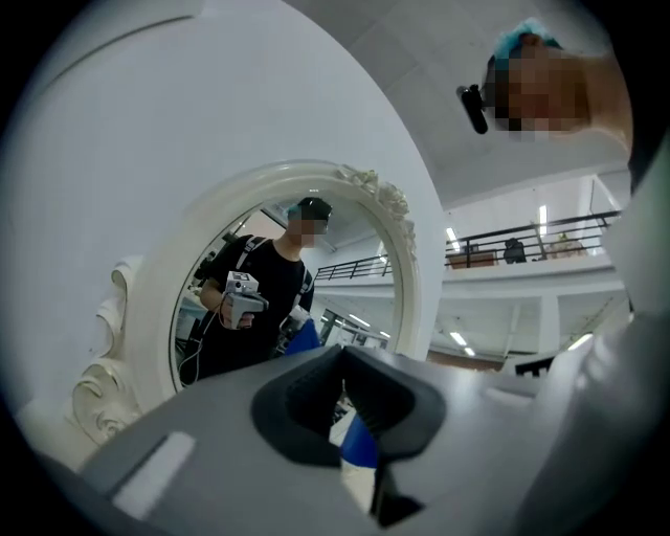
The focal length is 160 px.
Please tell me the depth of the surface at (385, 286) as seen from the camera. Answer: 3.42 m
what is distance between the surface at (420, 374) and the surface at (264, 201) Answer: 0.27 m
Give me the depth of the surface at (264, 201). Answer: 0.22 m
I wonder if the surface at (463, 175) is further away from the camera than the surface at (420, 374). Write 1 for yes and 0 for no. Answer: 1
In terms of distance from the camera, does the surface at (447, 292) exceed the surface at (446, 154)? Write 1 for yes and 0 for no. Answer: 0
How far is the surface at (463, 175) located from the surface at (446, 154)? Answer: 0.62 m
